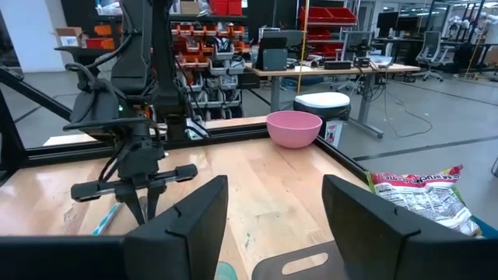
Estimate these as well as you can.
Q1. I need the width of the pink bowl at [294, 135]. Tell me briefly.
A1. The true width of the pink bowl at [294, 135] is 0.132 metres.

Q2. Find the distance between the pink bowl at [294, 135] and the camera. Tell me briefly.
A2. The distance from the camera to the pink bowl at [294, 135] is 0.633 metres.

